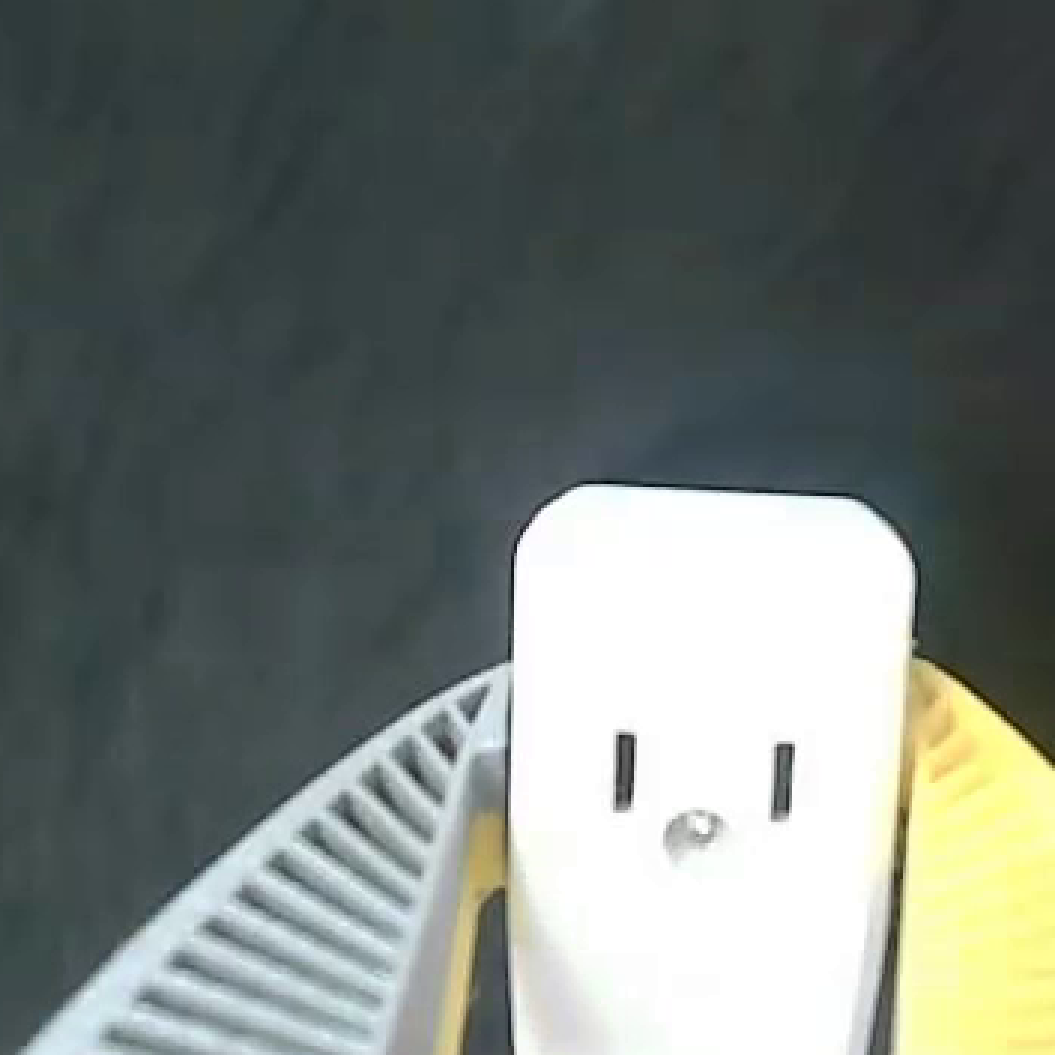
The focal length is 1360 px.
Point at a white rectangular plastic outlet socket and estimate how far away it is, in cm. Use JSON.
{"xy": [709, 853], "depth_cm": 10.5}
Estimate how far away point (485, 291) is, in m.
0.121
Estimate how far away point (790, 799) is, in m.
0.103
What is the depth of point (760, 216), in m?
0.116
